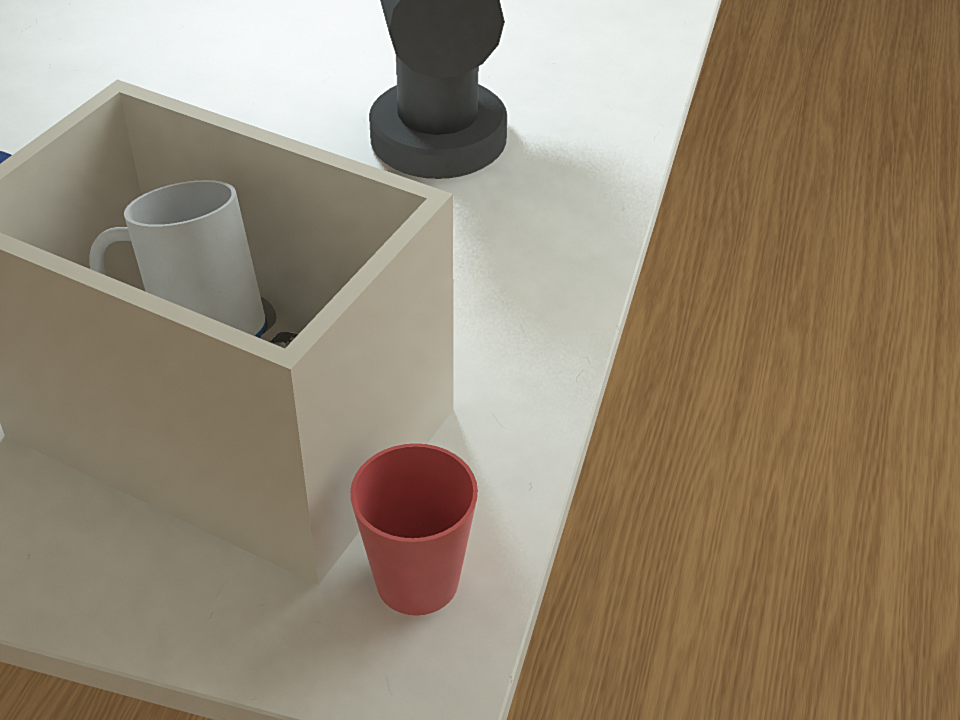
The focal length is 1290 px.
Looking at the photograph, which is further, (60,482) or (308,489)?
(60,482)

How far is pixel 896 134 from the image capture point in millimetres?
2628

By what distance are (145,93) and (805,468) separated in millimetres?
1303

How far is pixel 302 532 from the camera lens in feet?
2.94

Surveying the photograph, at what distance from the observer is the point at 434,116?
1.26m

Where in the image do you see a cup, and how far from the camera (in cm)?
(415, 508), 92.8 cm

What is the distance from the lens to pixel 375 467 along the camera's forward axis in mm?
888

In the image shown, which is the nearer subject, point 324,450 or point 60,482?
point 324,450

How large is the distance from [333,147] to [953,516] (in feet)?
3.73

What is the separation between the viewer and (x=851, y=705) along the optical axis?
1689 mm

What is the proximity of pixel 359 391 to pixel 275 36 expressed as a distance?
728mm

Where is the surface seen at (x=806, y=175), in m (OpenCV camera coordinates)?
(0.640, -0.362, 2.524)

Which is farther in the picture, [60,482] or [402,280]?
[60,482]

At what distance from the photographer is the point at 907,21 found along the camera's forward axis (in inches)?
116.25

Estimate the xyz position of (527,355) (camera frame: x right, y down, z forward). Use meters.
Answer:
(0.041, -0.004, 1.104)

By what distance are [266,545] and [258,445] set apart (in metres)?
0.11

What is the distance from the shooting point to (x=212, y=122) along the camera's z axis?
96.3 cm

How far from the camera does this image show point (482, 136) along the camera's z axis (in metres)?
1.28
